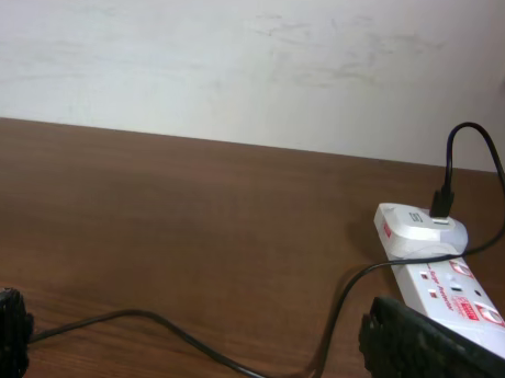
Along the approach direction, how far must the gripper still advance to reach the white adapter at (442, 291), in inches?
Approx. 6.4 inches.
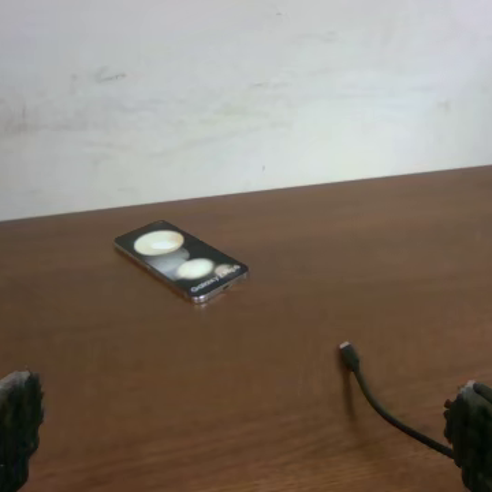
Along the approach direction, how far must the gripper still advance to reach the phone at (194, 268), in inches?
Approx. 12.8 inches.
